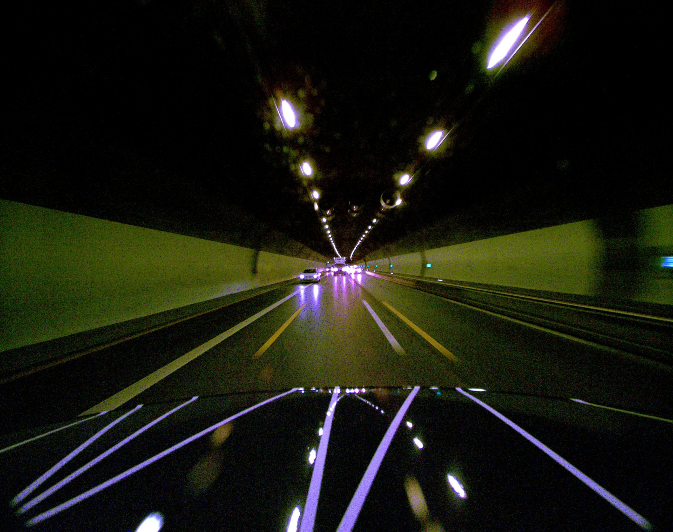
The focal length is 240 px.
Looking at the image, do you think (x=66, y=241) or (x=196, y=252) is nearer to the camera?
(x=66, y=241)

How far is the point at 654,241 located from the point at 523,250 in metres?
5.46

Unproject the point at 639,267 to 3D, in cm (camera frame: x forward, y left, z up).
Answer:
(792, -1010, 2)

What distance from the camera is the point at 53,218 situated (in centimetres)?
542

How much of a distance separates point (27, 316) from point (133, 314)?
2483 millimetres

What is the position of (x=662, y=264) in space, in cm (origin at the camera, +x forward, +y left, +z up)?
(736, -1011, 13)

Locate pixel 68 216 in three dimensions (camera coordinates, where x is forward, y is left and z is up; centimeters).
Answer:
(568, 648, 124)

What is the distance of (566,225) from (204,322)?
1492 centimetres

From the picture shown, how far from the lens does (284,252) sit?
2706cm

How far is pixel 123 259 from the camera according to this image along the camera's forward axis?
24.2 ft

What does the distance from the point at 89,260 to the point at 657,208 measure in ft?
54.9

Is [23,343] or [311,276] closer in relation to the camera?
[23,343]

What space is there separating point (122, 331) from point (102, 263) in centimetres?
203

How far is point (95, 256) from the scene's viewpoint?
21.4 feet

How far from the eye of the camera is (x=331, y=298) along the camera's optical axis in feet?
39.6

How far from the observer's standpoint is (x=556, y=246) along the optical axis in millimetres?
10964

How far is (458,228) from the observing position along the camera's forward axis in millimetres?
18764

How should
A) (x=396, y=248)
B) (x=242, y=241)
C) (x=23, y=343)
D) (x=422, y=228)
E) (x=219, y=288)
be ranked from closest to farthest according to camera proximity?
(x=23, y=343), (x=219, y=288), (x=242, y=241), (x=422, y=228), (x=396, y=248)

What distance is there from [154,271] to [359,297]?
8.28 metres

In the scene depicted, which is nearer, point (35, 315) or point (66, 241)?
point (35, 315)

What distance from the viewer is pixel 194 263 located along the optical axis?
36.1 feet

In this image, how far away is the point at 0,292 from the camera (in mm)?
4715

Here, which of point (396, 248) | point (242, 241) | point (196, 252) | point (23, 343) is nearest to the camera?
point (23, 343)
